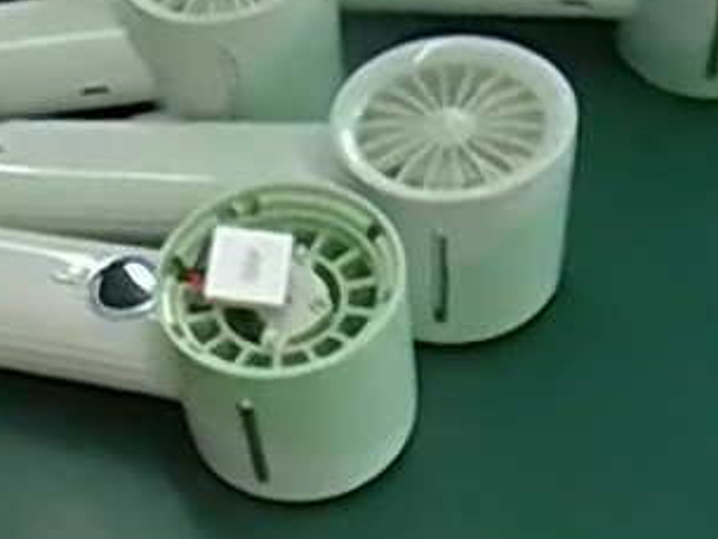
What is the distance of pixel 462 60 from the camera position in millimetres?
395

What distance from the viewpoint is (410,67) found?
396 mm

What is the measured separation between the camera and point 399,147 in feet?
1.253

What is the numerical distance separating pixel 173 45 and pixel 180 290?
0.090 m

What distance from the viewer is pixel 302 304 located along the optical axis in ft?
1.153

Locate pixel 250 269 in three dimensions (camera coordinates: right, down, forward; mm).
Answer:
(-27, 0, 347)

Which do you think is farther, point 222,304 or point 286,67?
point 286,67

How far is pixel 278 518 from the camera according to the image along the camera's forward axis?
381 millimetres

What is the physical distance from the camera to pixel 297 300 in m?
0.352

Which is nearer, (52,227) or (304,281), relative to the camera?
(304,281)

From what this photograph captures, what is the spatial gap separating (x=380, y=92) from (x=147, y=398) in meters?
0.107

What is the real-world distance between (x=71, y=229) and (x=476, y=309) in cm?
11.9

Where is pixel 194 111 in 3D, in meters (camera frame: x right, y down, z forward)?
(-0.051, -0.048, 0.424)

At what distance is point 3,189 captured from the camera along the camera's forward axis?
0.407 meters

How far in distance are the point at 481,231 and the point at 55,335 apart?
0.381ft

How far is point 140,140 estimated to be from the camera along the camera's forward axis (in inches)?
16.74

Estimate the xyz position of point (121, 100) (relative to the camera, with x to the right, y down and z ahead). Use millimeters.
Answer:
(-75, -53, 432)

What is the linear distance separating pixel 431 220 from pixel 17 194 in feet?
0.419

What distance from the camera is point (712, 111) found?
0.472 m

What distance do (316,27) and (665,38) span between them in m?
0.111
